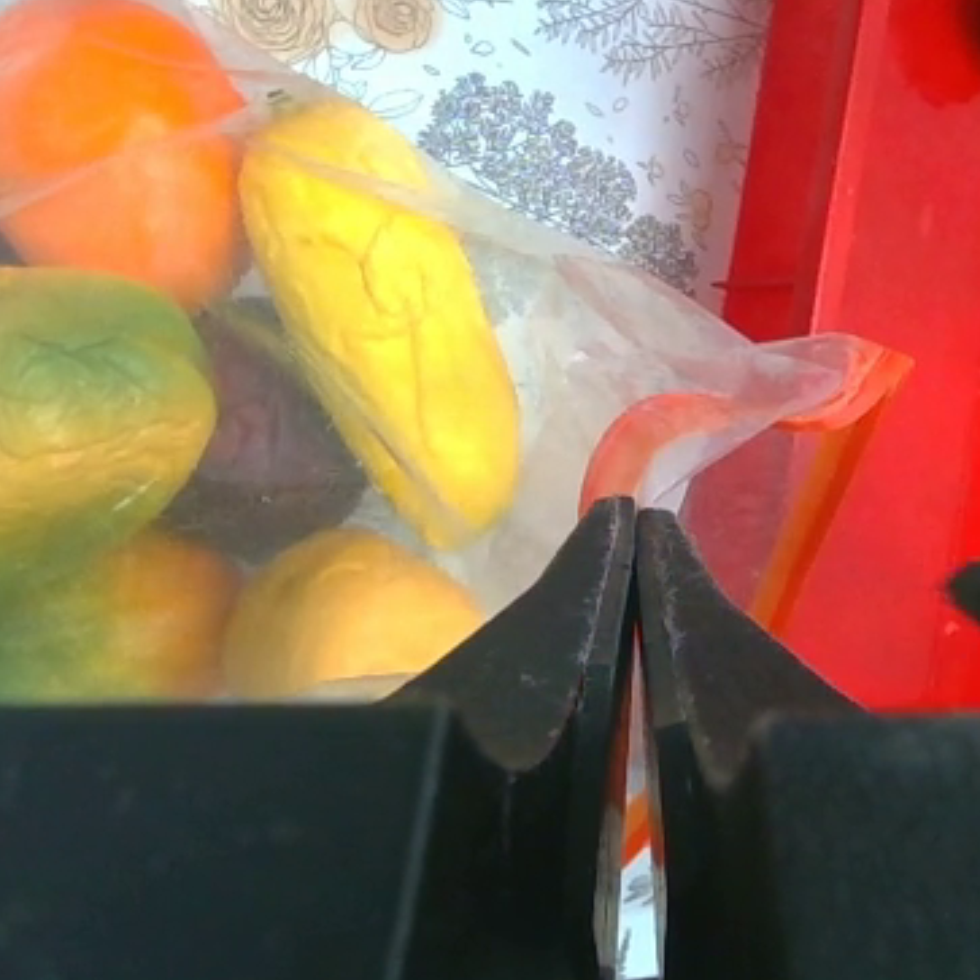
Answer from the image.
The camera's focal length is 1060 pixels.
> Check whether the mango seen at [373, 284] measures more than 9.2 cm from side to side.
No.
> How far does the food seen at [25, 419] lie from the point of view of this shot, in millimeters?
206
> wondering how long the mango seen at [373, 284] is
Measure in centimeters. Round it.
12
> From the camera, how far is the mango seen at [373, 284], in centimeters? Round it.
26
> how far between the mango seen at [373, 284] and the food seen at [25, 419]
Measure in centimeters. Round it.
8
